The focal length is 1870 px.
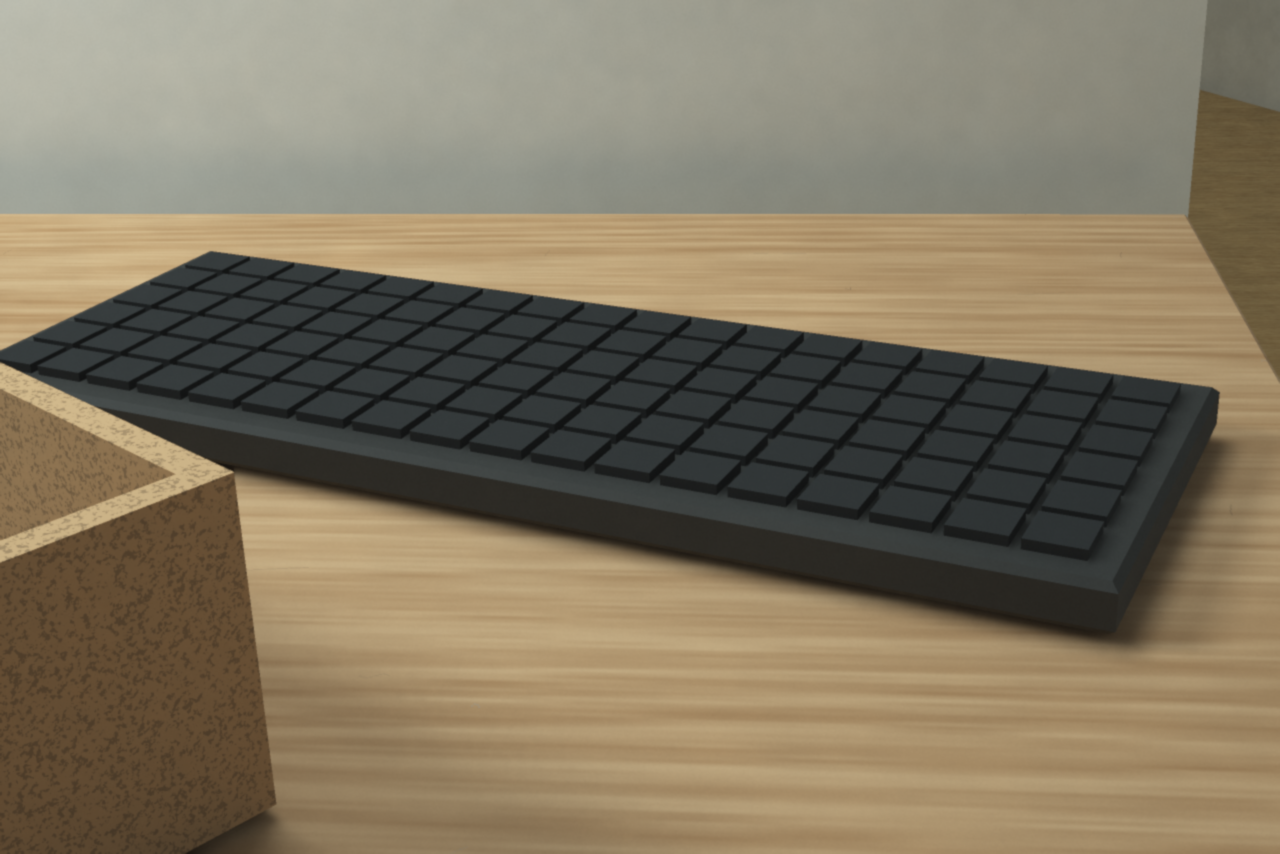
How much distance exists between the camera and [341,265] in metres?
0.711

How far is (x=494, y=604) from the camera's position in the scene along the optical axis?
0.464 meters

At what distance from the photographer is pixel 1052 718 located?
40.9 centimetres

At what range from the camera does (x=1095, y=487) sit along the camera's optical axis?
1.540ft

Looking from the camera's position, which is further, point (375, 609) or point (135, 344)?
point (135, 344)

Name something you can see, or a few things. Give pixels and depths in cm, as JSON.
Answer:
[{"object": "keyboard", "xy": [657, 427], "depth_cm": 51.2}]

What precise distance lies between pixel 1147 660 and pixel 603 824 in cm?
13.7

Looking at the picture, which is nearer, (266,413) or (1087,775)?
(1087,775)

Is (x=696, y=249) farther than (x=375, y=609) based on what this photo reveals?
Yes

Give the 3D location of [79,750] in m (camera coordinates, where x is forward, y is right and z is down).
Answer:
(0.344, -0.103, 0.059)

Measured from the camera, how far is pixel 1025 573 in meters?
0.438

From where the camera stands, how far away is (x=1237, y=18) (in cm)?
334.2

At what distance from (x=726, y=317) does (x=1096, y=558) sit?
230 millimetres

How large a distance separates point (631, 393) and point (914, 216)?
0.822 ft

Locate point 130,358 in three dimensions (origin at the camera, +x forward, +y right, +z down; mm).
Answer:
(572, -156, -21)

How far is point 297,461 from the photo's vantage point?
524 millimetres

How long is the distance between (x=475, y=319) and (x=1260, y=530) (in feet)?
0.811

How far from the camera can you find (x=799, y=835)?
373mm
